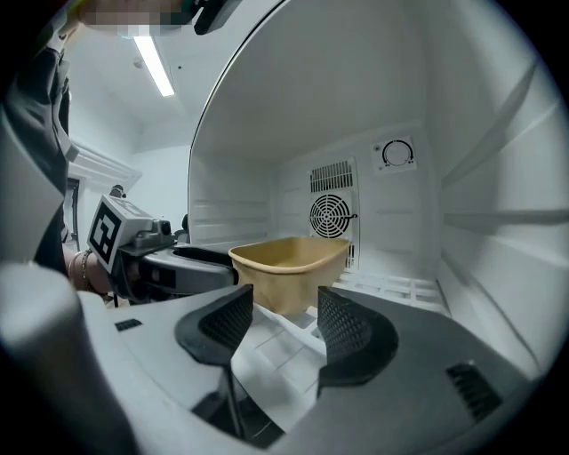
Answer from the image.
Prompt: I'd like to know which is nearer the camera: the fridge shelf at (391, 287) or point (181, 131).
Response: That would be the fridge shelf at (391, 287).

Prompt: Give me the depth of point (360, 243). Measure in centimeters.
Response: Somewhere near 20.4 cm.

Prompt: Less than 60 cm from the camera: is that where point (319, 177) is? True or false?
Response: true

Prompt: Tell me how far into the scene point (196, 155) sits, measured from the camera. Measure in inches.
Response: Somewhere near 9.2 in.

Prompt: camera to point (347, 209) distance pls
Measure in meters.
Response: Point (347, 209) sits about 0.213 m away.

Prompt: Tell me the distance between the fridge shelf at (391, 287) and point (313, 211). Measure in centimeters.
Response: Approximately 18.4 cm.

